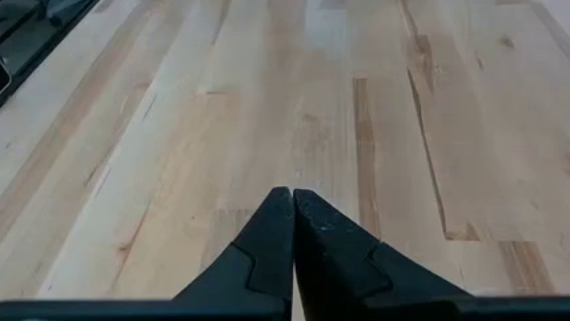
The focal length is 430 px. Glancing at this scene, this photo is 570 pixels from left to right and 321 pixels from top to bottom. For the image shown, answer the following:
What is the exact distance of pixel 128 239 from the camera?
259 mm

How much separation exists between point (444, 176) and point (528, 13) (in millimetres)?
227

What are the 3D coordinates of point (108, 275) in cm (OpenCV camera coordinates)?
(-10.0, 6.5, 24.3)

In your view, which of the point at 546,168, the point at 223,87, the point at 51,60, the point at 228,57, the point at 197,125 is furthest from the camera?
the point at 51,60

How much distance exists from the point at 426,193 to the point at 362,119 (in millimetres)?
79

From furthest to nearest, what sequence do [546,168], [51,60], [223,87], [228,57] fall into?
[51,60] > [228,57] > [223,87] > [546,168]

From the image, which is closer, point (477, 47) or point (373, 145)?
point (373, 145)

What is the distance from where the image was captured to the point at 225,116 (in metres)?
0.34

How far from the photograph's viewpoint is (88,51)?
17.52 inches

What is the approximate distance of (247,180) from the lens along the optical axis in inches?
11.20

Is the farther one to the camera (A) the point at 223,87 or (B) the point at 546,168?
(A) the point at 223,87

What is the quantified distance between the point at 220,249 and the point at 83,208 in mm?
105

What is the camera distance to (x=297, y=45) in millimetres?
401

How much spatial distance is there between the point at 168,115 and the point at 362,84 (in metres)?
0.16

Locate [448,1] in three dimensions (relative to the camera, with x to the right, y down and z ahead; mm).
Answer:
(161, -157, 430)

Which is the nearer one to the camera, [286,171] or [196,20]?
[286,171]

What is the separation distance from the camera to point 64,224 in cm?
27.3

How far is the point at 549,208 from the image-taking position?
9.67 inches

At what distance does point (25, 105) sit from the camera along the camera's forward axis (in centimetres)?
38.2

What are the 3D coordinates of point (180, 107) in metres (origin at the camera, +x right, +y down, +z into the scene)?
(-0.087, -0.044, 0.353)

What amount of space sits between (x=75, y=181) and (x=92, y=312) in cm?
29.9

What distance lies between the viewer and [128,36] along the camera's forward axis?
0.46m

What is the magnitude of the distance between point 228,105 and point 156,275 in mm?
153
